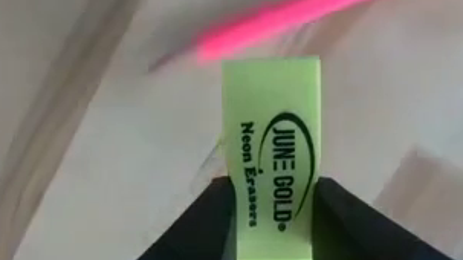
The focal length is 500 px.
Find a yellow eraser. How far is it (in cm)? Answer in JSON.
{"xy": [271, 86], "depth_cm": 9.6}
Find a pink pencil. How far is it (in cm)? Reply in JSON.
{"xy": [284, 16], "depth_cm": 12.9}
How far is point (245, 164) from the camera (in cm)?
9.9
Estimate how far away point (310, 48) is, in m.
0.13
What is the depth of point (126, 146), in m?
0.14
